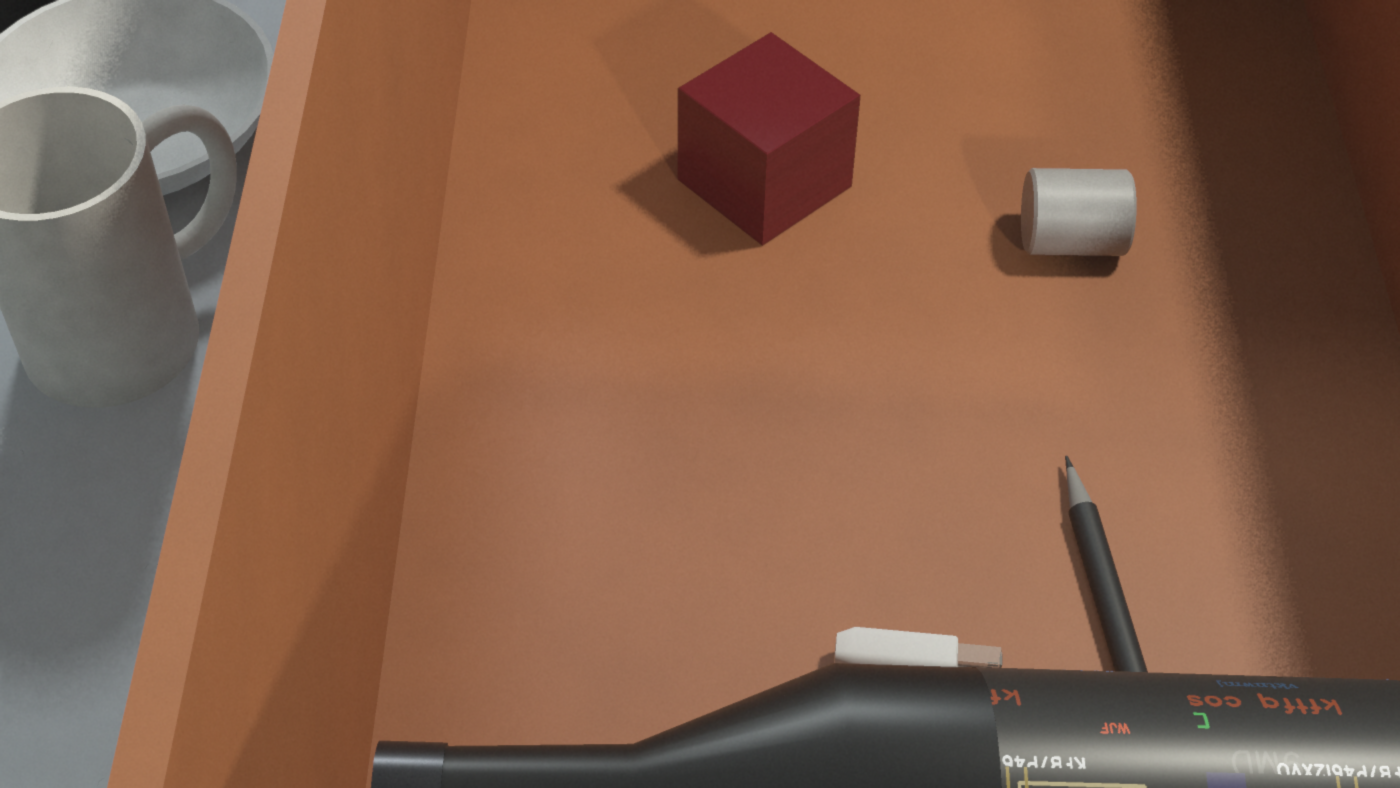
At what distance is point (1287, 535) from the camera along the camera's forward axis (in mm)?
700

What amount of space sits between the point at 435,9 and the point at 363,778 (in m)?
0.308

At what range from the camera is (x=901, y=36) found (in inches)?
34.33

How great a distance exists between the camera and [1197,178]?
81.6cm

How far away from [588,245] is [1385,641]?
0.336 m

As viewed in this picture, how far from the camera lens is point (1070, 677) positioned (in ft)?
1.621

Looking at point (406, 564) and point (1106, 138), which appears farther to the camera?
point (1106, 138)

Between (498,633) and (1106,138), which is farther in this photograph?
(1106,138)

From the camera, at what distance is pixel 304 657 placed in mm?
531

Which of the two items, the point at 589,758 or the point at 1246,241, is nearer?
the point at 589,758

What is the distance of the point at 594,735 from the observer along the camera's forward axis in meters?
0.646

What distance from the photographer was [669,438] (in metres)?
0.726

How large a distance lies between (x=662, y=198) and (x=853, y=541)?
186 millimetres

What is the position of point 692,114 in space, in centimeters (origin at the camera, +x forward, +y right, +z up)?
(77.6, -0.3, 11.1)

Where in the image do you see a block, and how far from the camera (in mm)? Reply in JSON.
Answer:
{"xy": [767, 137], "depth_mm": 755}

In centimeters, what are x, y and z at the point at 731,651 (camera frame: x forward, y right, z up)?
(66.7, 1.1, -8.8)

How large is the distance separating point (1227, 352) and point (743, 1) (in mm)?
278

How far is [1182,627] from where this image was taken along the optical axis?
0.675m
